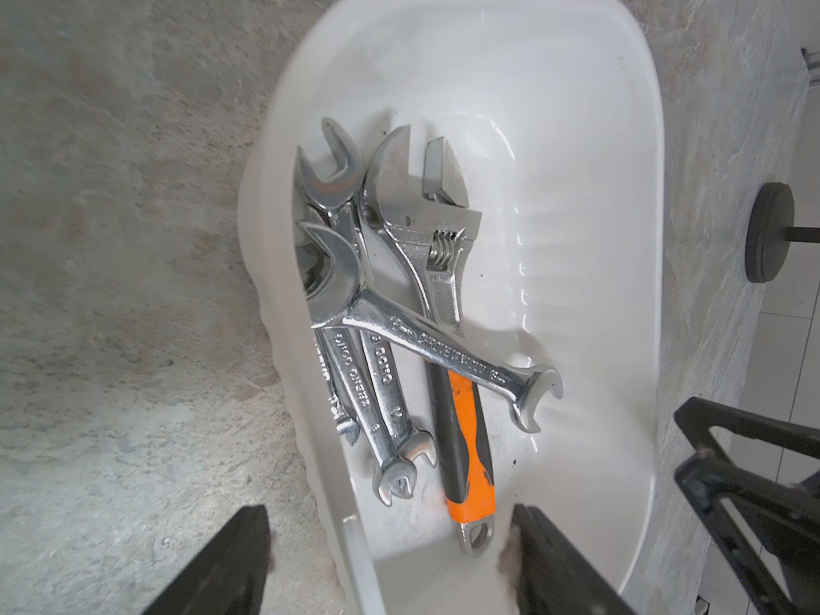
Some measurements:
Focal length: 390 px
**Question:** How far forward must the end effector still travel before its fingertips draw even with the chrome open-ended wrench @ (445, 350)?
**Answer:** approximately 7.3 centimetres

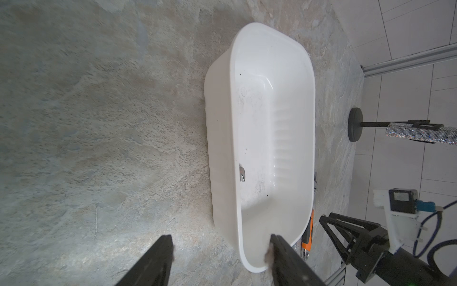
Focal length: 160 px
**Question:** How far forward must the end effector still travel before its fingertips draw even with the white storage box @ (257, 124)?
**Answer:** approximately 16.6 centimetres

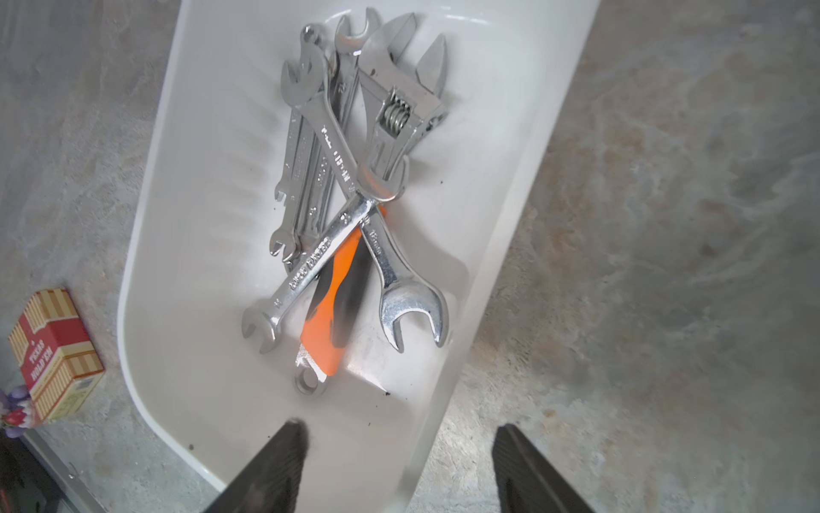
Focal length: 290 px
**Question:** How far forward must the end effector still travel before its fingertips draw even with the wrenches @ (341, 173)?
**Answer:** approximately 10.9 centimetres

